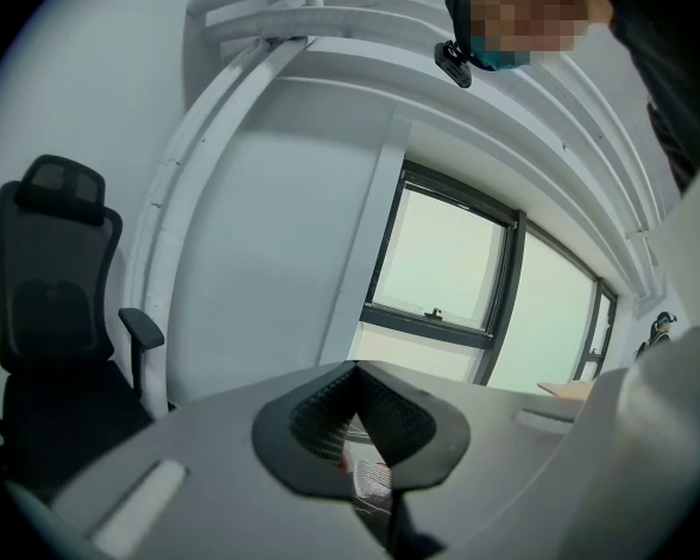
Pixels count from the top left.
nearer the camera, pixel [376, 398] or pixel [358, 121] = Pixel [376, 398]
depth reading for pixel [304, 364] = 641 mm
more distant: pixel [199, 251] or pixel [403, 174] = Pixel [403, 174]
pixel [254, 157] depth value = 629 mm
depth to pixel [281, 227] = 635 mm
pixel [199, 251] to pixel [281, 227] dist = 393 mm
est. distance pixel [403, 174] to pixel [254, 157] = 771 mm
